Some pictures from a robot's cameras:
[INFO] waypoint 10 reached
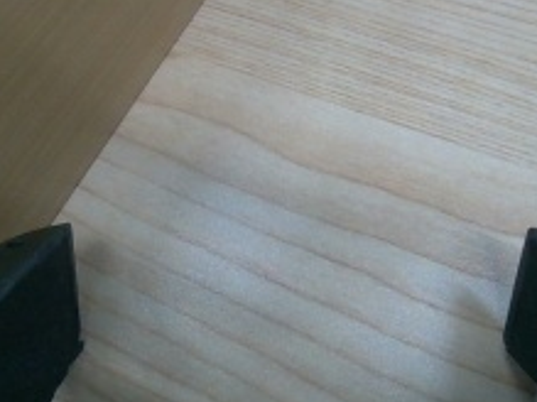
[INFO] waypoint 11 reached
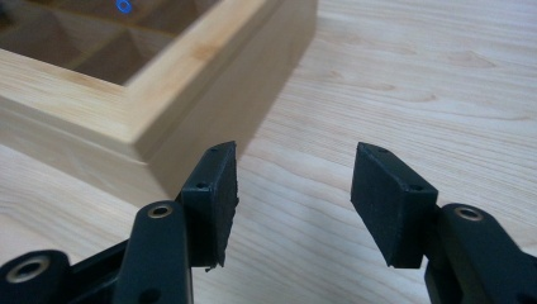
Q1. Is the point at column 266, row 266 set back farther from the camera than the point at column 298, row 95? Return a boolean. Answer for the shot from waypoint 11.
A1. False

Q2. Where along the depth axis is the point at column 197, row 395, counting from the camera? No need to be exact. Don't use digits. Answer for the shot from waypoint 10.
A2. Nine centimetres.

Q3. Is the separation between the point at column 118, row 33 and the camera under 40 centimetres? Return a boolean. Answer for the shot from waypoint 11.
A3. True

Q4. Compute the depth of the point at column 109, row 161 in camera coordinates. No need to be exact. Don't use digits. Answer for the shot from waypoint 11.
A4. Thirteen centimetres.

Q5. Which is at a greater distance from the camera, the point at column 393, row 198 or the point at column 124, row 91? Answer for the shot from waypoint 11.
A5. The point at column 124, row 91.

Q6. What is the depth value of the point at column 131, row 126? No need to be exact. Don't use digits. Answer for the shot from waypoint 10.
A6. Twelve centimetres.

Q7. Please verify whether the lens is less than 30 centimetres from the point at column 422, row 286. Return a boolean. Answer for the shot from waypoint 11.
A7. True

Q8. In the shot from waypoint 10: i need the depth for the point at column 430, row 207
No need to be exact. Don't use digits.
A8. Twelve centimetres.

